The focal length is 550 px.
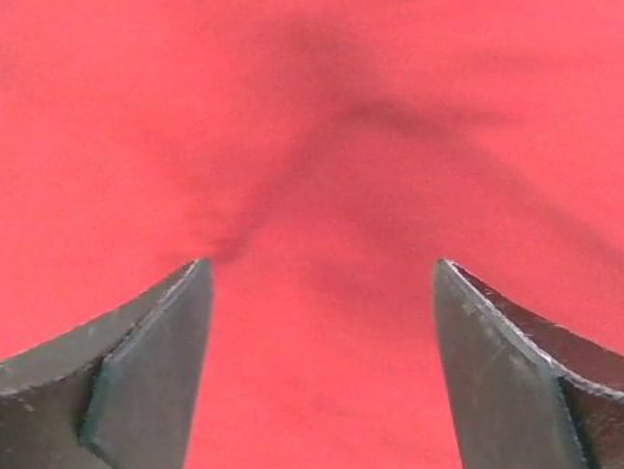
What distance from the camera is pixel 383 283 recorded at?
0.222m

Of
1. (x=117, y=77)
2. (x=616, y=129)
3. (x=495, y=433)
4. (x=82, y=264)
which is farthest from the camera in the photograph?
(x=82, y=264)

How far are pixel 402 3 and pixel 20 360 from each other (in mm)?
164

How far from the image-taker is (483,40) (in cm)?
18.8

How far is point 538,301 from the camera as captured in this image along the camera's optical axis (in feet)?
0.706

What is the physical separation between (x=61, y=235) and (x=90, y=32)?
86 millimetres

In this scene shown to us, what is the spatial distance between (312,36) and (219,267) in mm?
100

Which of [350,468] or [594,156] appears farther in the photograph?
[350,468]

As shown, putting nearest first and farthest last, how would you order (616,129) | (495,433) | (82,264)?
(495,433) < (616,129) < (82,264)

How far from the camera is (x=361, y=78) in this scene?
0.198m

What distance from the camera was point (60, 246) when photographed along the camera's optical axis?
0.238 m

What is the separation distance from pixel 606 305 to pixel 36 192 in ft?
0.779

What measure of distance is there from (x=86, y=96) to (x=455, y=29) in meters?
0.144

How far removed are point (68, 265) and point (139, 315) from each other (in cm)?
15.6

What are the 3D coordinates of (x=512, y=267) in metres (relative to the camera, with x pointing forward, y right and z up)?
(0.212, 0.078, -0.013)

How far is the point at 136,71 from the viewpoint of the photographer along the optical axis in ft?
0.687

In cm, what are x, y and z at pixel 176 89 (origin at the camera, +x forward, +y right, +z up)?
(20.9, -5.2, 5.6)

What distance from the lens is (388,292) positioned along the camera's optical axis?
0.223 m

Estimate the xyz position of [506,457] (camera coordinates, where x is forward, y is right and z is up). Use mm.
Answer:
(91, 32, -37)

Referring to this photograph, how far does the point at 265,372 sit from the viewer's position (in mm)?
242

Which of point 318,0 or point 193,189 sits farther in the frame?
point 193,189

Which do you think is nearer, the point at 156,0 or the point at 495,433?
the point at 495,433

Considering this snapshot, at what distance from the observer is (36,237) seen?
0.238 meters
